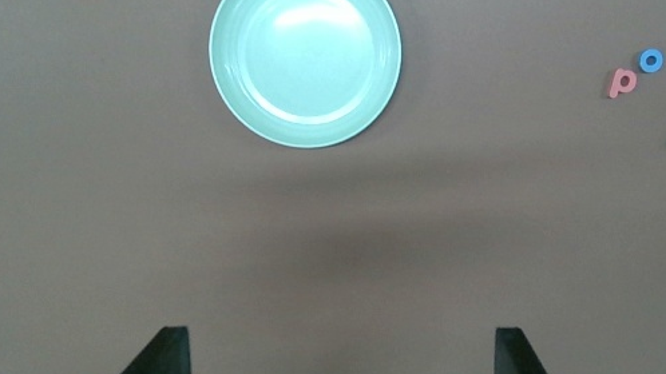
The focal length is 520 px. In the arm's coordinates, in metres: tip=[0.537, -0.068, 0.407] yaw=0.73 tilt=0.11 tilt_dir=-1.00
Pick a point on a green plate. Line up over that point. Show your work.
Green plate: at (305, 46)
Where the gripper would land: (373, 124)
Gap right in the image ≈ -0.070 m
Gap up in the image ≈ 0.085 m
Image right, in the arm's axes = (cos(yaw), sin(yaw)) = (cos(0.73), sin(0.73)) = (0.745, 0.667)
Image up, in the arm's axes = (-sin(yaw), cos(yaw)) = (-0.667, 0.745)
Move = gap right × image right + gap up × image up = -0.070 × (0.745, 0.667) + 0.085 × (-0.667, 0.745) = (-0.109, 0.017) m
Goal = tip + move = (0.537, -0.068) + (-0.109, 0.017) = (0.428, -0.051) m
Length of the move = √((-0.109)² + 0.017²) = 0.110 m
Already lined up (within 0.02 m)? 0.110 ≥ 0.02, so no
